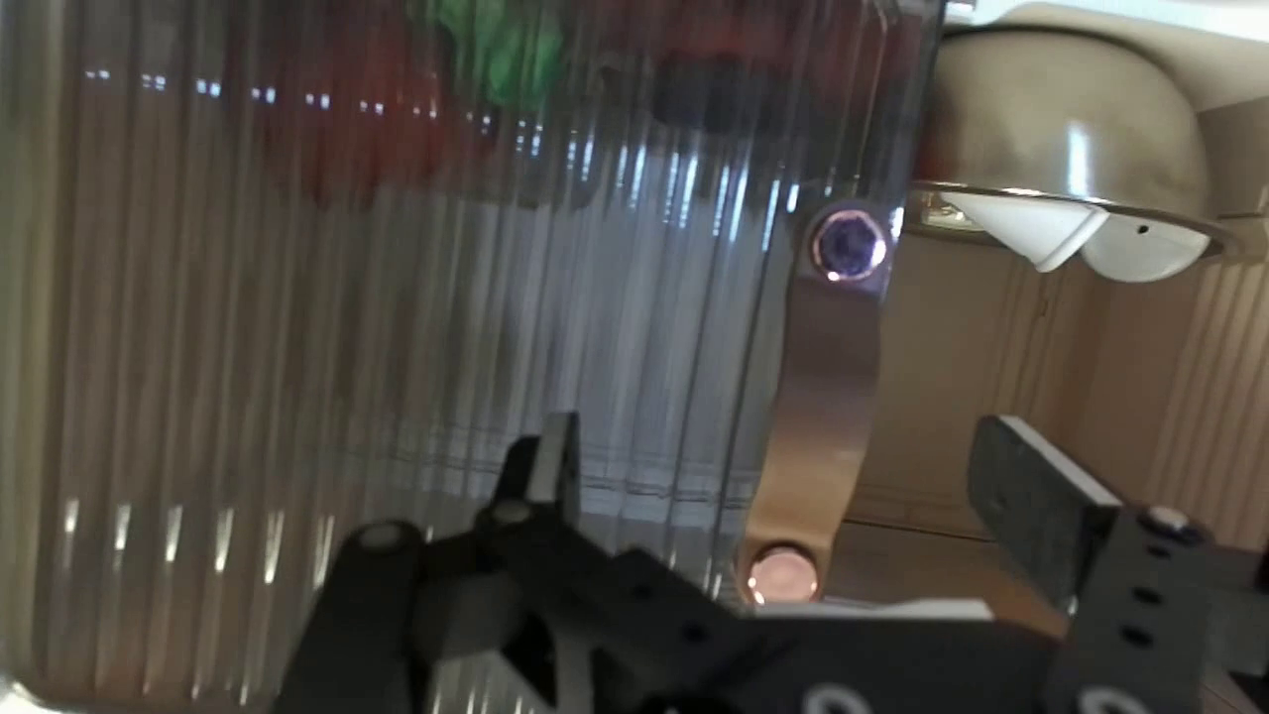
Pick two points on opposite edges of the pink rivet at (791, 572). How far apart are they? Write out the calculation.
Physical size ≈ 1.5 cm
Edges: (749, 576), (817, 571)
Apparent size = √((817 - 749)² + (576 - 571)²) = 68 px
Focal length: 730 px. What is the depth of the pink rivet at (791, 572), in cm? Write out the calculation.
Distance = focal length × physical size / apparent size = 730 × 1.5 / 68 = 16.1 cm
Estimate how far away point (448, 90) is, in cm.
15.9
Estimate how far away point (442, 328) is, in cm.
16.7
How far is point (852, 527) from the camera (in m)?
0.470
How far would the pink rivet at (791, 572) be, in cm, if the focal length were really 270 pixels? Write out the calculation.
Distance = focal length × physical size / apparent size = 270 × 1.5 / 68 = 6.0 cm
